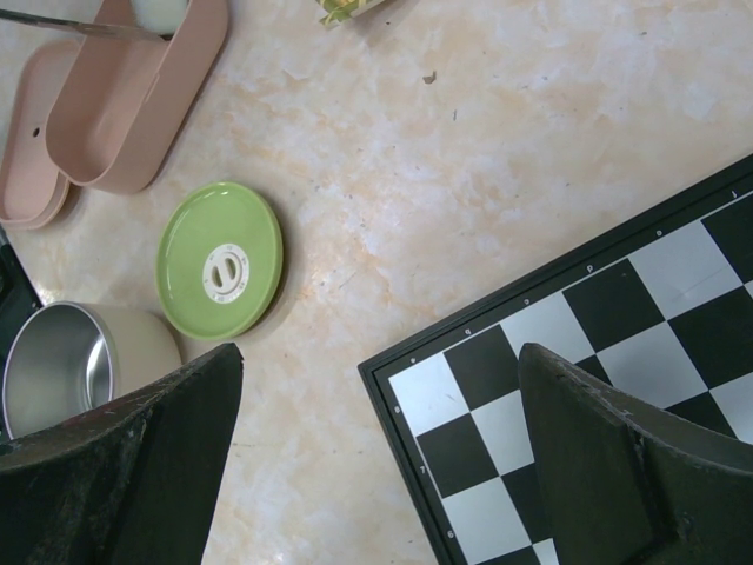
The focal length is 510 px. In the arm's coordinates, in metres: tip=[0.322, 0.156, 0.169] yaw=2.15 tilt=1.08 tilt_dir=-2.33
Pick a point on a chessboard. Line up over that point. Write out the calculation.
Chessboard: at (717, 306)
Spot straight below the gripper: (482, 362)
Error right in the image ≈ 0.110 m
Error up in the image ≈ 0.025 m
Image right, in the arm's axes = (cos(yaw), sin(yaw)) = (cos(2.15), sin(2.15)) = (-0.547, 0.837)
Image up, in the arm's axes = (-sin(yaw), cos(yaw)) = (-0.837, -0.547)
Move = error right × image right + error up × image up = 0.110 × (-0.547, 0.837) + 0.025 × (-0.837, -0.547) = (-0.081, 0.078) m
Goal = tip + move = (0.322, 0.156) + (-0.081, 0.078) = (0.241, 0.234) m
Length of the move = √((-0.081)² + 0.078²) = 0.112 m
Lined up before the move (within 0.02 m)? 0.112 ≥ 0.02, so no
